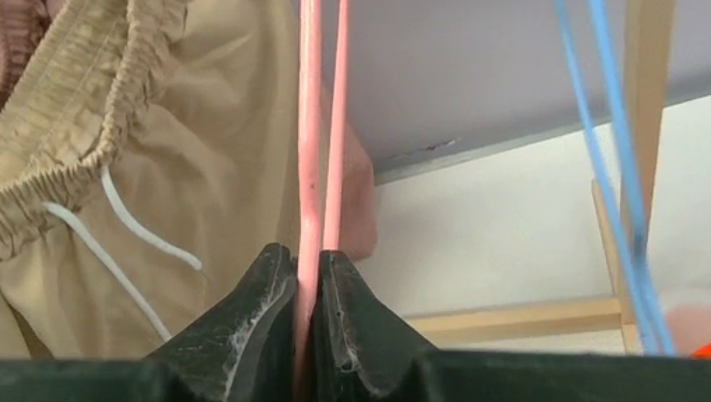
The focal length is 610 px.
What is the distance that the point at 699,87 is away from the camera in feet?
2.180

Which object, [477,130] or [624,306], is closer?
[624,306]

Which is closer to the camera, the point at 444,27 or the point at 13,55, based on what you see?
the point at 13,55

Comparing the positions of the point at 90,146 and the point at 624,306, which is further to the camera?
the point at 624,306

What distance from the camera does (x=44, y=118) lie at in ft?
0.997

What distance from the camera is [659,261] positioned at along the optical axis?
57.3 centimetres

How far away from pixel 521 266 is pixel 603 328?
9.3cm

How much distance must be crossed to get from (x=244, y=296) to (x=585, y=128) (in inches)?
23.98

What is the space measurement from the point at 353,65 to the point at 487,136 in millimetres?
193

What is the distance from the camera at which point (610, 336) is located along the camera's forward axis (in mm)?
553

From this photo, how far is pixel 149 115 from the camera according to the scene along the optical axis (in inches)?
12.30

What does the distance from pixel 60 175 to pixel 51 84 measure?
0.065 m

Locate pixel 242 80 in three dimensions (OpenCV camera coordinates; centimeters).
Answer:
(-6.8, -7.3, 35.9)

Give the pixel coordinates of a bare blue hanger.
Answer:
(603, 27)

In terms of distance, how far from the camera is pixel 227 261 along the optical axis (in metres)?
0.396

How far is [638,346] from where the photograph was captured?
0.530 m

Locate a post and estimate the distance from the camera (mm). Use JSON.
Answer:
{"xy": [655, 6], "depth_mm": 287}

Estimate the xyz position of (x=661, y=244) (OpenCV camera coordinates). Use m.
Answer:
(0.283, 0.040, 0.581)

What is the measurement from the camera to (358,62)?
58.3cm

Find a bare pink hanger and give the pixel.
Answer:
(311, 46)
